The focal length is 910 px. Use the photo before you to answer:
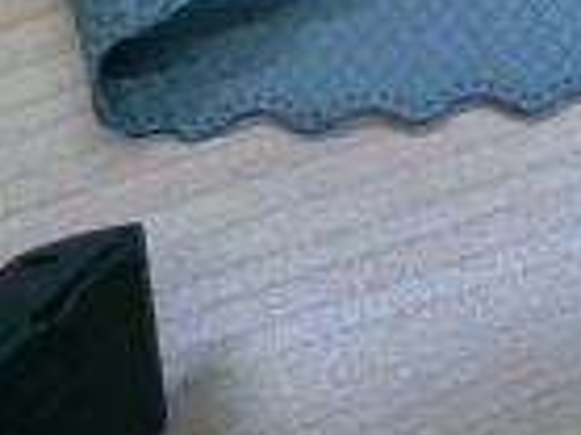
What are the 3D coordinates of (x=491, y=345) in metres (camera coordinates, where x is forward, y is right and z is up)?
(0.097, 0.022, -0.014)

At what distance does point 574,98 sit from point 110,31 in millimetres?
59

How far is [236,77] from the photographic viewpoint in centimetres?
12.1

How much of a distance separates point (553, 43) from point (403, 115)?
0.023 meters

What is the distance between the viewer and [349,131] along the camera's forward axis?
115 mm

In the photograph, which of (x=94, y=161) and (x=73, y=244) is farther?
(x=94, y=161)

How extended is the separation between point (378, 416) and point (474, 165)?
0.033 metres

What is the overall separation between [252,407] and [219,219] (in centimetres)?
2.4

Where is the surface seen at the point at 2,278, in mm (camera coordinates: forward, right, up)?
(80, -23, -5)

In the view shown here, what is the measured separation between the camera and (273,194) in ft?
0.366

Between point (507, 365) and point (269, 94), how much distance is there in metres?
0.047

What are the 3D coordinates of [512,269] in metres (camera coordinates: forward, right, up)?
(0.101, 0.025, -0.006)

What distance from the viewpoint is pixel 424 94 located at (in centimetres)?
11.5

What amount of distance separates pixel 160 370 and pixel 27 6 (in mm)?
61

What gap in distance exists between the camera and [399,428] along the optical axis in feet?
0.310

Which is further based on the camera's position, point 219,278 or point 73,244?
point 219,278

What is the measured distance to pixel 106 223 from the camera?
0.374 ft

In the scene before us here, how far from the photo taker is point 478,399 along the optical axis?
0.094 m

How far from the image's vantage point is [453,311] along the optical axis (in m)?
0.100

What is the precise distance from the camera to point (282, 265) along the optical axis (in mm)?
107

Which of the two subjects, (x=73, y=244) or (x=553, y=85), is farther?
(x=553, y=85)
